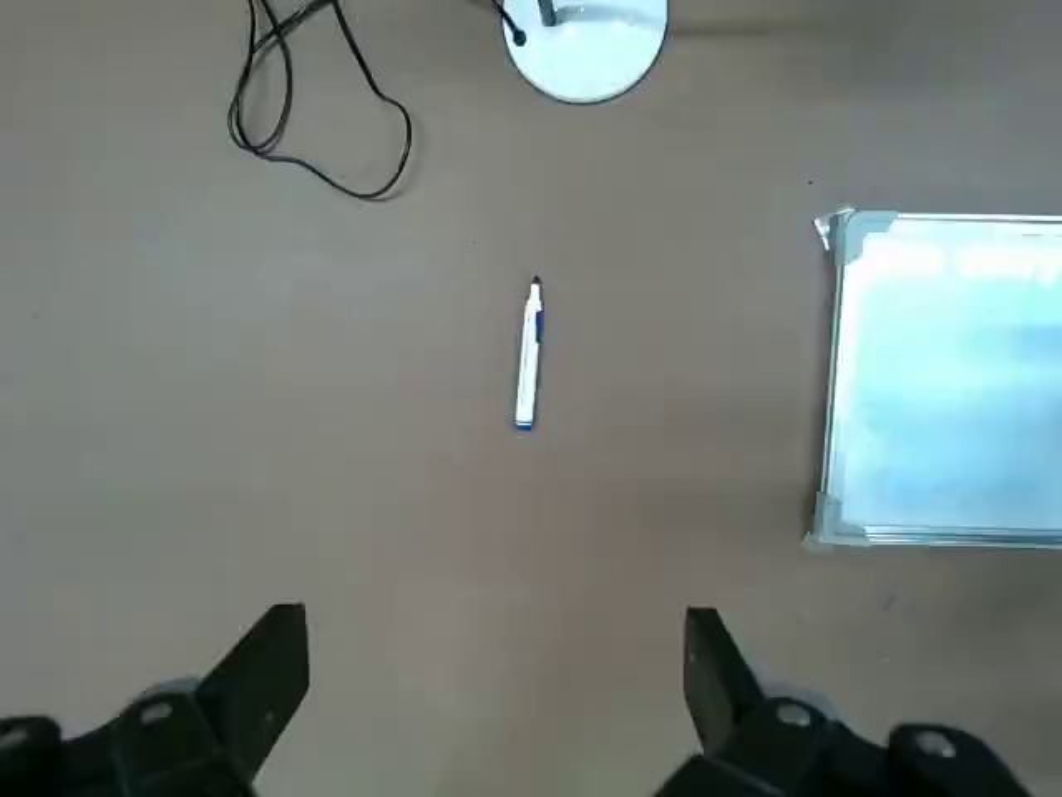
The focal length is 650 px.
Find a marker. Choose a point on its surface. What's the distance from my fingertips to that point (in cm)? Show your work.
Where the fingertips would meet: pixel (499, 616), depth ≈ 15.6 cm
Marker: pixel (528, 356), depth ≈ 58.0 cm
Forward = object depth − fingertip depth = 58.0 − 15.6 = 42.4 cm
Right of the fingertips ≈ 0.3 cm
Down from the fingertips ≈ -9.7 cm
Total distance = √(forward² + right² + down²) = √(42.4² + 0.3² + (-9.7)²) = 43.5 cm
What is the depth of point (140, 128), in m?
0.575
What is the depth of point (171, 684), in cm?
63.1
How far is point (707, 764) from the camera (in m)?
0.079
